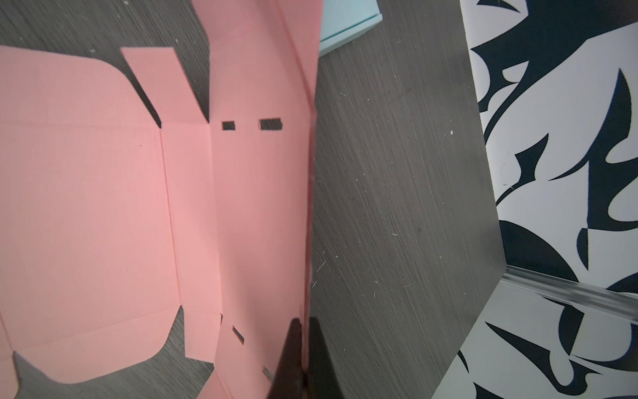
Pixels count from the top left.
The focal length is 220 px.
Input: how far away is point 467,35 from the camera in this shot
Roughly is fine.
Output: ~17 inches
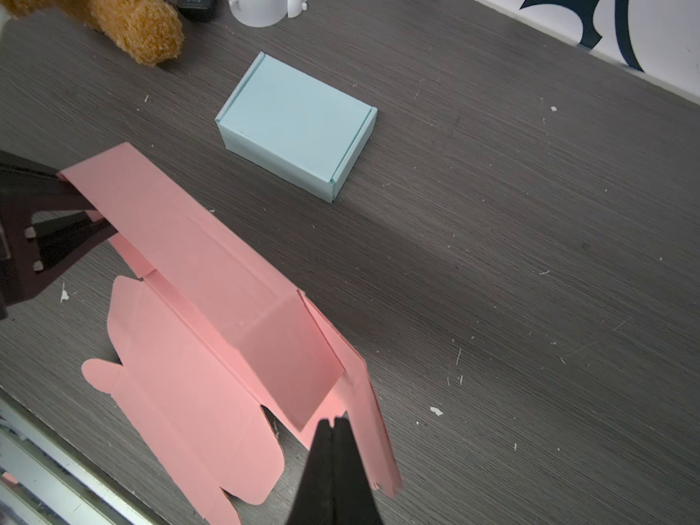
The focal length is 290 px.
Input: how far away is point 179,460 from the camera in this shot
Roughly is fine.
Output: ~11 inches
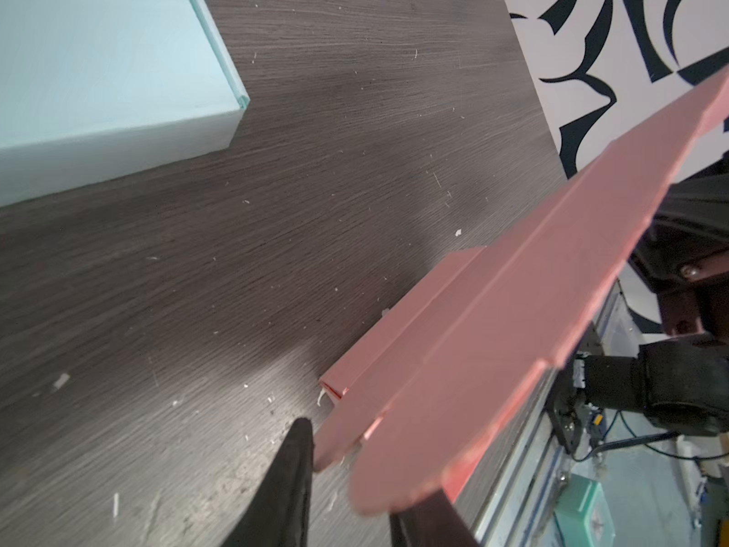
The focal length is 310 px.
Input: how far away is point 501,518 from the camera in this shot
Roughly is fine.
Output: ~12 inches
